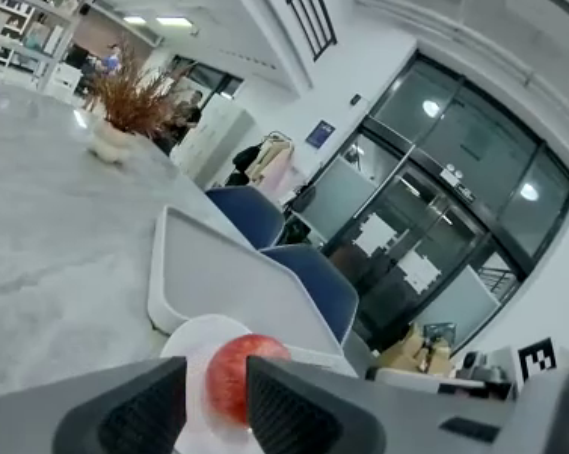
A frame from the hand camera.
From the camera's viewpoint, is the spot at pixel column 267, row 80 closer in than the spot at pixel column 275, row 230?
[A] Yes [B] No
B
quick q: the spot at pixel column 326, row 73 under 7 meters from the cam?
[A] Yes [B] No
A
Estimate the distance from the camera to the spot at pixel column 361, row 107.
[A] 5.36 meters [B] 3.56 meters
B
Length of the straight line joining the spot at pixel column 359, row 287 and the spot at pixel column 267, row 80?
[A] 2.45 meters [B] 6.64 meters [C] 1.49 meters [D] 4.03 meters
D
How far apart, point to point, are the spot at pixel column 326, row 73 and the spot at pixel column 361, row 107?
[A] 1.31 meters [B] 0.93 meters
B
Depth of the spot at pixel column 359, row 287 from the viewer?
[A] 3.60 meters [B] 7.23 meters
A
